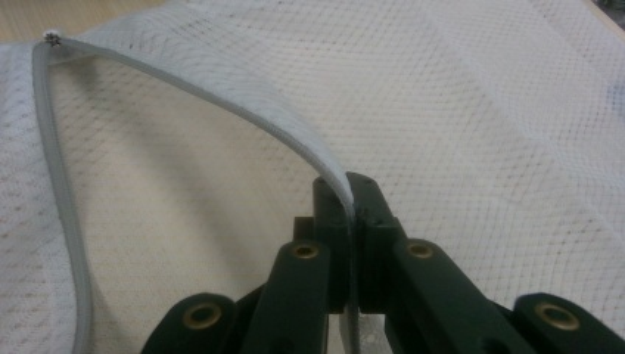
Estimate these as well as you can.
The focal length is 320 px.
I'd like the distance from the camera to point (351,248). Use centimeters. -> Depth: 8cm.
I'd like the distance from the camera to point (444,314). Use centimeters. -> Depth: 5cm.
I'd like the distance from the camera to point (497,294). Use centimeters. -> Depth: 17cm.
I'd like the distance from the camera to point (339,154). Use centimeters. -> Depth: 19cm.
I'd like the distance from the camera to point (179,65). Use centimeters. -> Depth: 12cm.
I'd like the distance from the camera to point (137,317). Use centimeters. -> Depth: 13cm.
